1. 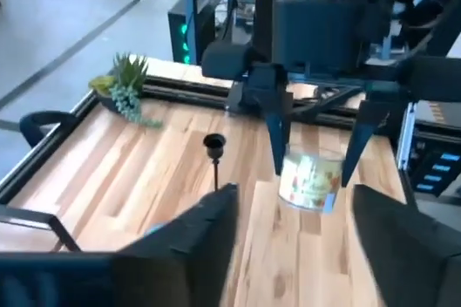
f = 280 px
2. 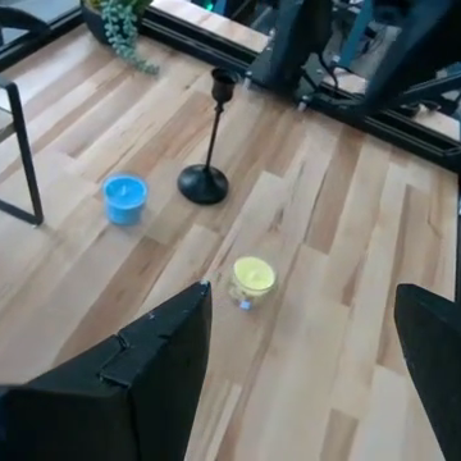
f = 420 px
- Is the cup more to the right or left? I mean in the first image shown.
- Right.
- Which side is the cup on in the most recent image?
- Left.
